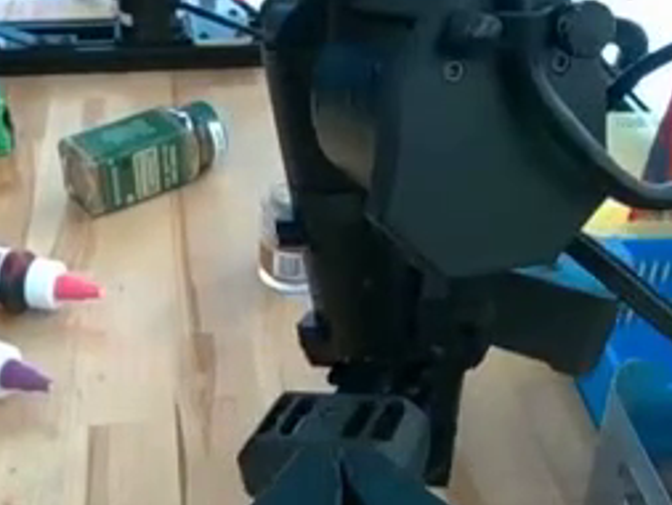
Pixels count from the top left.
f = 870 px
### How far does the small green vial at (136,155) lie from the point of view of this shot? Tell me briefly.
Approximately 55.7 cm.

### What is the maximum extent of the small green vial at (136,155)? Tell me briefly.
About 11.3 cm, I think.

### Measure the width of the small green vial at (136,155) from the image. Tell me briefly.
Just about 5.2 cm.

